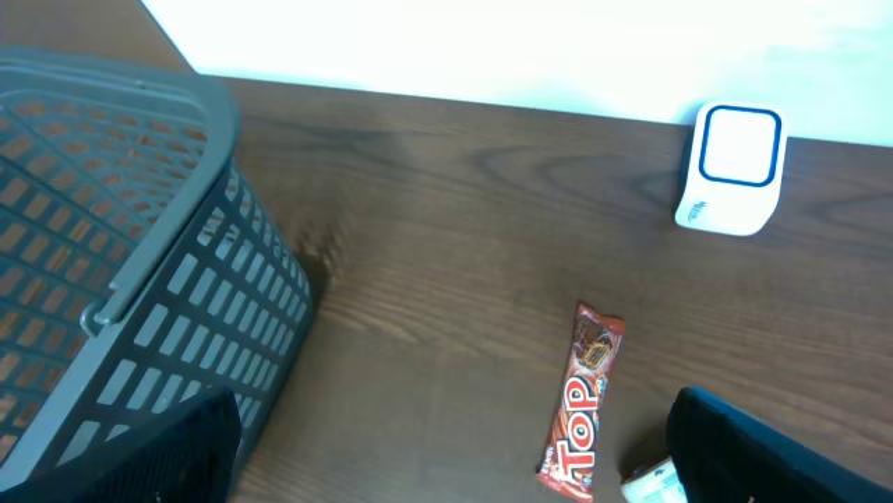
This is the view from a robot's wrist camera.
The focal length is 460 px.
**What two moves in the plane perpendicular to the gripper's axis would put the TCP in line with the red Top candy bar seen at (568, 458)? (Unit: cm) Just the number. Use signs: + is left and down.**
-10.9, 27.9

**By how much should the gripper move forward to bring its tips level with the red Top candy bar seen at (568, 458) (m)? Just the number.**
0.217

